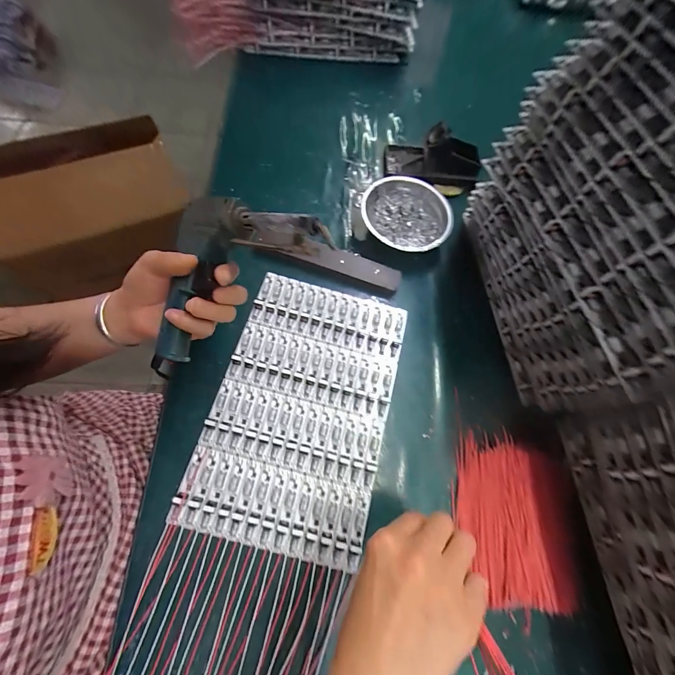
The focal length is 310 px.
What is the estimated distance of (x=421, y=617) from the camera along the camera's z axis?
0.613 feet

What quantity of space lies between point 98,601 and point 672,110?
63.0 centimetres

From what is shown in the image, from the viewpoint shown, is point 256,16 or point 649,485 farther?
point 256,16

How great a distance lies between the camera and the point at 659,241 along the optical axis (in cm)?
22.3

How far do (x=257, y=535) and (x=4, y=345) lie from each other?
10.23 inches

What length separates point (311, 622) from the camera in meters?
0.29

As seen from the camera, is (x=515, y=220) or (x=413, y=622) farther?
(x=515, y=220)

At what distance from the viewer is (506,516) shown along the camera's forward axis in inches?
13.00

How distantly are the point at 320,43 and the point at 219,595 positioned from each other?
876 mm

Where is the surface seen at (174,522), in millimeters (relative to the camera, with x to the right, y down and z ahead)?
(-161, 182, 307)

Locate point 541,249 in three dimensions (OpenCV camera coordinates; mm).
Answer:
(218, -94, 333)

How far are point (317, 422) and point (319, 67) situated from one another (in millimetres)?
717

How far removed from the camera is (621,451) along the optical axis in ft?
0.95

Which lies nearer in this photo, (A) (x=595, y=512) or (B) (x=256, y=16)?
(A) (x=595, y=512)

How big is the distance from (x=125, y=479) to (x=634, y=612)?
0.55 metres

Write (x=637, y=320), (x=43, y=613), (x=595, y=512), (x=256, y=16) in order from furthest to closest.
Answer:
(x=256, y=16) > (x=595, y=512) > (x=637, y=320) > (x=43, y=613)

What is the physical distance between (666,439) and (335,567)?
31.5 cm

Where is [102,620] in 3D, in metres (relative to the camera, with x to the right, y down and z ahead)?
(-0.228, 0.274, 0.302)

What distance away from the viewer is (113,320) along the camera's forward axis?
0.31 meters

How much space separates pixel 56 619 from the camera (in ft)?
0.73

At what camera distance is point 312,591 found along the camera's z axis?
0.30 meters

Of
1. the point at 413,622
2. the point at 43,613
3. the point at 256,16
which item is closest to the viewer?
the point at 413,622

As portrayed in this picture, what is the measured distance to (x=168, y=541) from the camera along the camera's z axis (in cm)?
30.4
